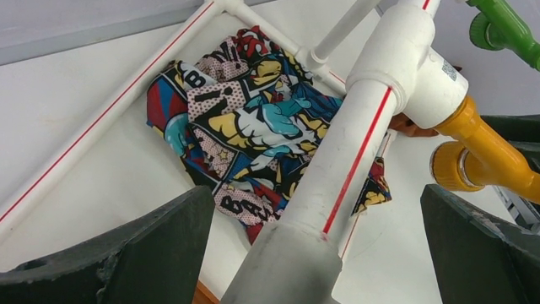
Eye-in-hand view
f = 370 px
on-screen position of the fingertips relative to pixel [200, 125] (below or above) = below
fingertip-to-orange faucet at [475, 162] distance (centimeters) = 13.7
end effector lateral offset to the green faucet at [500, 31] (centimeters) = right: 16.0
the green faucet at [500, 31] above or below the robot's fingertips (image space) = above
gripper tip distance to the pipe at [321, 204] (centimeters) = 1.3
